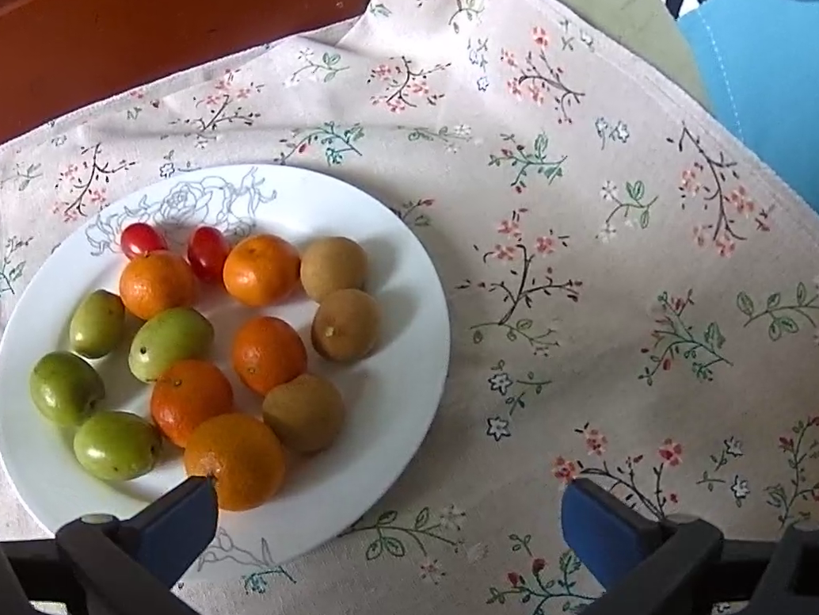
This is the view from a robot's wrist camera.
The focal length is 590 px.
Input: If you packed items into a bag while scanning the picture left to right, would the dark red tomato at column 209, row 248 go in after the dull yellow-brown fruit at column 346, row 323?
Output: no
Input: Which way would a fan aimed from the dark red tomato at column 209, row 248 at the dull yellow-brown fruit at column 346, row 323 push the air, right or left as seen by the camera?
Output: right
